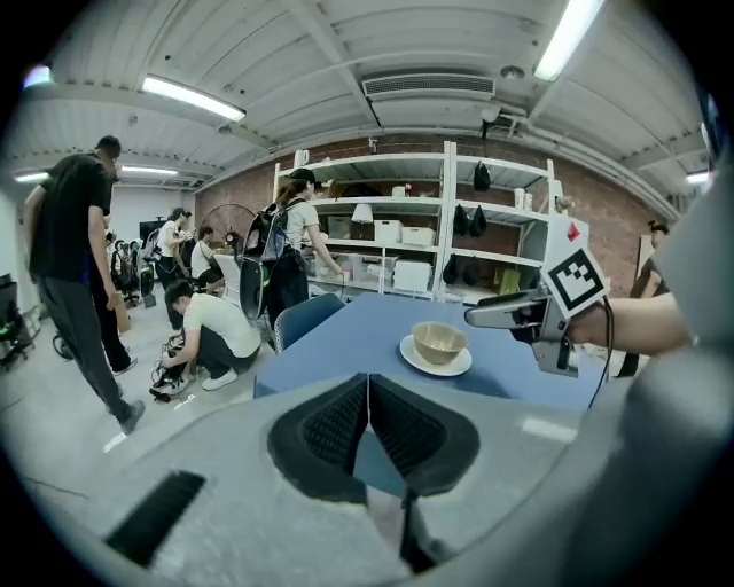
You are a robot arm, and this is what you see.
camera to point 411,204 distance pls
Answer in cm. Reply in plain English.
151 cm, roughly.

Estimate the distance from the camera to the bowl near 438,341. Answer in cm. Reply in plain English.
It's 34 cm away.

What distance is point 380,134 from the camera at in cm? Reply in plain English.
Its depth is about 185 cm.

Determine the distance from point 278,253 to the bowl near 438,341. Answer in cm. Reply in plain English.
Approximately 110 cm.

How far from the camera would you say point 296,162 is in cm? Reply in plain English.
167 cm or so.

